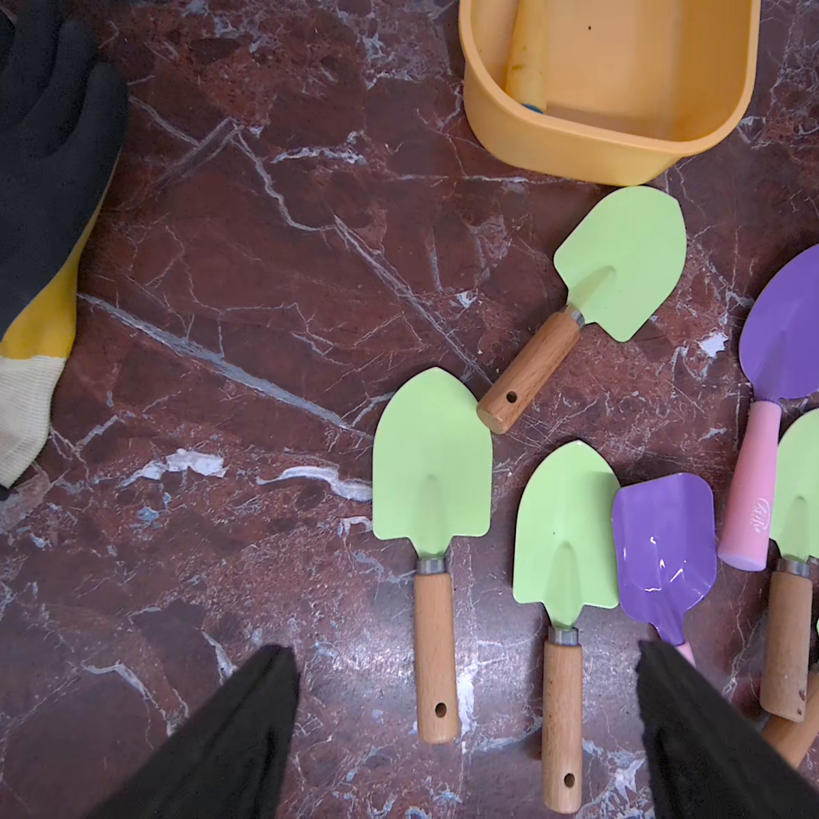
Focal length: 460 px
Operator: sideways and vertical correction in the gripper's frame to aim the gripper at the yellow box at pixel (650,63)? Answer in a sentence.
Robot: To center the yellow box at pixel (650,63) on the tool axis, the gripper moves 127 mm to the right and 142 mm up.
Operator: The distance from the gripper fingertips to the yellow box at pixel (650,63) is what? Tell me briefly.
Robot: Distance from the fingertips to the yellow box: 364 mm.
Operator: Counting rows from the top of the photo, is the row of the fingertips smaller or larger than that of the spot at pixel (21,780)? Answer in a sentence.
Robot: The row number is smaller for the fingertips.
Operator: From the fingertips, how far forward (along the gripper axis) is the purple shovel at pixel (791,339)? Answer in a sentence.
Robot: Measured along the approach axis, the fingertips are short of the purple shovel at pixel (791,339) by 240 mm.
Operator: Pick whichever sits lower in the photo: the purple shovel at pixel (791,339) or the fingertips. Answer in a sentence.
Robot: The fingertips are lower in the photo.
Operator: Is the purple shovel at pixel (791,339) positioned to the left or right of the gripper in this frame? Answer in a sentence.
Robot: With the gripper as reference, the purple shovel at pixel (791,339) sits to the right.
